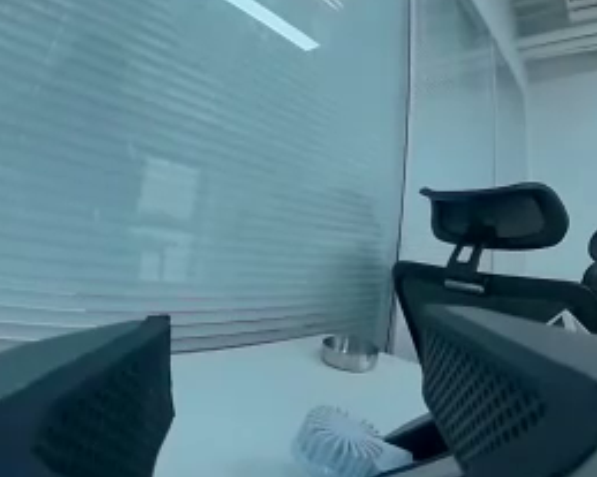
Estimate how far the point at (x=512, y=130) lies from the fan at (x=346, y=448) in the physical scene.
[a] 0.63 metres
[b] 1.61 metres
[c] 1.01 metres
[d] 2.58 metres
d

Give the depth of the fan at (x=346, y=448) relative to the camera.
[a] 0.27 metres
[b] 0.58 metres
a

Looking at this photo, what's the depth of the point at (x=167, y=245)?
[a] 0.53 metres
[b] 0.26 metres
a

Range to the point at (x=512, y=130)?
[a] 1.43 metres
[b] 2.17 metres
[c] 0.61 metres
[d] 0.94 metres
b

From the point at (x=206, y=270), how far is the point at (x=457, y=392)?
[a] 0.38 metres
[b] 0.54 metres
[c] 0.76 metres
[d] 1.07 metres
b

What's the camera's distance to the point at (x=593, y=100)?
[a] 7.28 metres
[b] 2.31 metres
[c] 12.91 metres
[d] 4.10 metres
b

